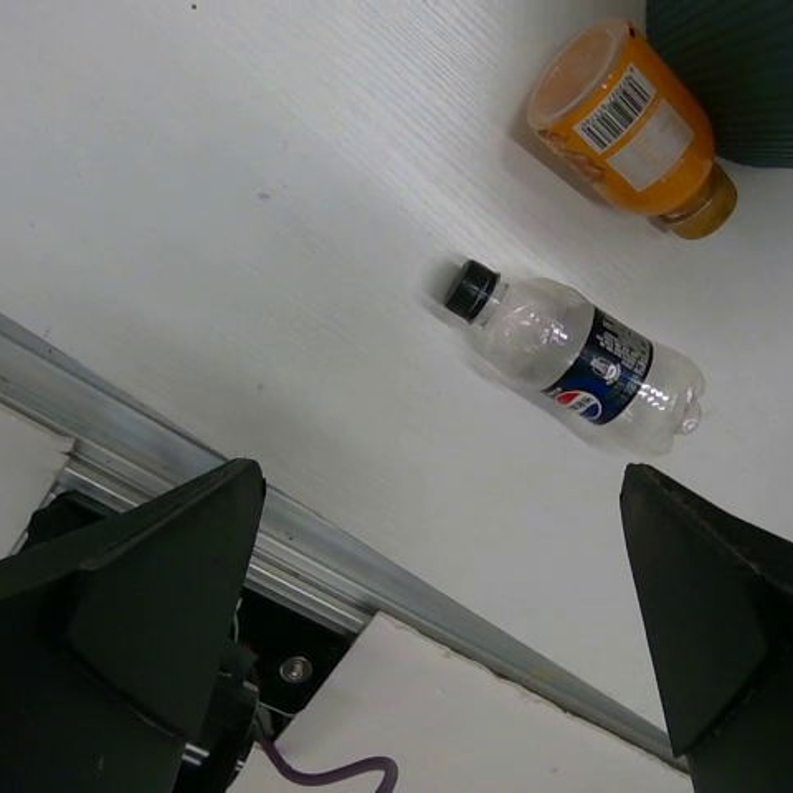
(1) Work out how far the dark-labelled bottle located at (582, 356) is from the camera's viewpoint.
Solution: 340 millimeters from the camera.
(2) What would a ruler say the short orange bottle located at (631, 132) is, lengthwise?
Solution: Roughly 123 millimeters.
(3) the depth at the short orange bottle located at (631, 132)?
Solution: I'd estimate 297 millimeters.
